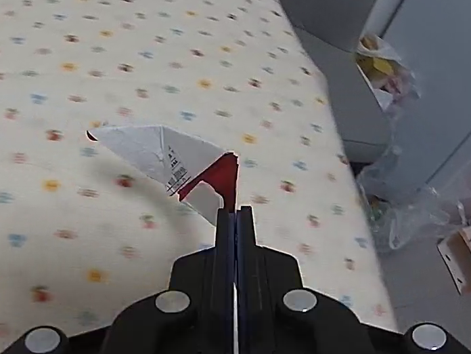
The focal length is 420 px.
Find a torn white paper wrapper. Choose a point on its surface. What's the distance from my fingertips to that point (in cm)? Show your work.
Where the fingertips would meet: at (229, 223), depth ≈ 13.1 cm
Torn white paper wrapper: at (197, 173), depth ≈ 14.4 cm
Forward = object depth − fingertip depth = 14.4 − 13.1 = 1.3 cm
Right of the fingertips ≈ -1.1 cm
Down from the fingertips ≈ -1.4 cm
Straight-line distance = √(forward² + right² + down²) = √(1.3² + (-1.1)² + (-1.4)²) = 2.2 cm
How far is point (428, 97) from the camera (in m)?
1.115
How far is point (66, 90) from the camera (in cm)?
23.2
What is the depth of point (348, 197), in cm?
24.3
